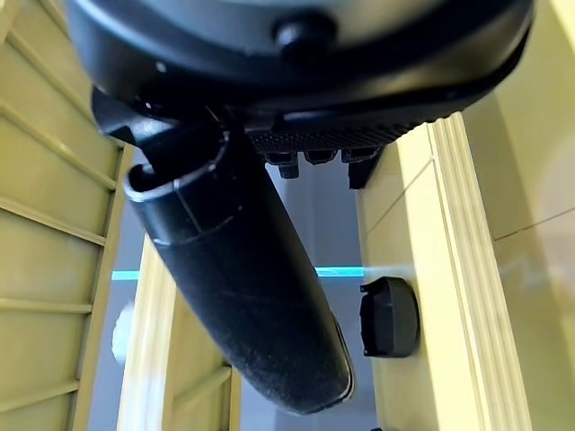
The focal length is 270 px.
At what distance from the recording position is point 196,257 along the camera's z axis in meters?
0.061

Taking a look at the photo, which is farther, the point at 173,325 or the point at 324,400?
the point at 173,325

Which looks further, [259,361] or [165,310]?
[165,310]

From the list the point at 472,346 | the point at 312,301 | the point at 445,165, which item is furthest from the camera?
the point at 445,165

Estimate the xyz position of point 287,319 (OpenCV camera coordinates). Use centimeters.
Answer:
(0.0, 2.4, 6.9)

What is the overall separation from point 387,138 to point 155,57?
0.060m

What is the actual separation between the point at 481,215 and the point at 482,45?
0.376m

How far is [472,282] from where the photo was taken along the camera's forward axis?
33.2 cm

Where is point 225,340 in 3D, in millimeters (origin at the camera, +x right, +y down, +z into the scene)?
(-16, 31, 71)

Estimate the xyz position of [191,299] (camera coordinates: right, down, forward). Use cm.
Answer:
(-2.4, 1.9, 6.9)

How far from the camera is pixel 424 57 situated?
4.9 centimetres

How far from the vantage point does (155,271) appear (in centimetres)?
35.3

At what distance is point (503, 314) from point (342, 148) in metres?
0.350

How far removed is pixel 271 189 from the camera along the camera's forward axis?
0.215 feet

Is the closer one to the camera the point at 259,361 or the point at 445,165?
the point at 259,361

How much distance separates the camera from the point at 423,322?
0.434m

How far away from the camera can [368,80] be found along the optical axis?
0.169 ft

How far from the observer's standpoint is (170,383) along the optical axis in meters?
0.326

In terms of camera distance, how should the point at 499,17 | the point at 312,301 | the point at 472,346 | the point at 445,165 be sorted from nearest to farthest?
the point at 499,17
the point at 312,301
the point at 472,346
the point at 445,165

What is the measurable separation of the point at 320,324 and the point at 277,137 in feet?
0.167

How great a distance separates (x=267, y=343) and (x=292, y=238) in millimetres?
28

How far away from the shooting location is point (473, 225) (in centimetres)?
35.1
